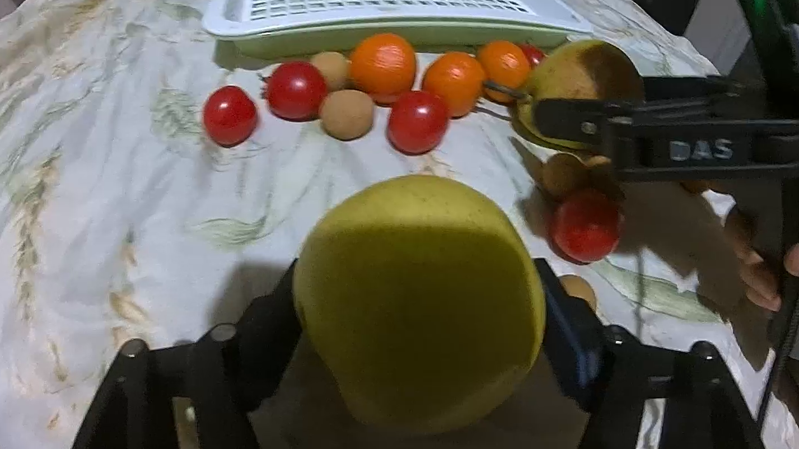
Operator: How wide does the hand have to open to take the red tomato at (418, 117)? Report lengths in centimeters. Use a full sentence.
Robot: To grasp the red tomato at (418, 117), the gripper must open about 2.8 centimeters.
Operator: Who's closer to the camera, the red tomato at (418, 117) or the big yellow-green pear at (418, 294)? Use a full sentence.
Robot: Comparing the red tomato at (418, 117) with the big yellow-green pear at (418, 294), the nearer to the camera is the big yellow-green pear.
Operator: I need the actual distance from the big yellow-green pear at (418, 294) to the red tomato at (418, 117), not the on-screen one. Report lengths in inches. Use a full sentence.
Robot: As the crow flies, the big yellow-green pear at (418, 294) to the red tomato at (418, 117) is 3.9 inches.
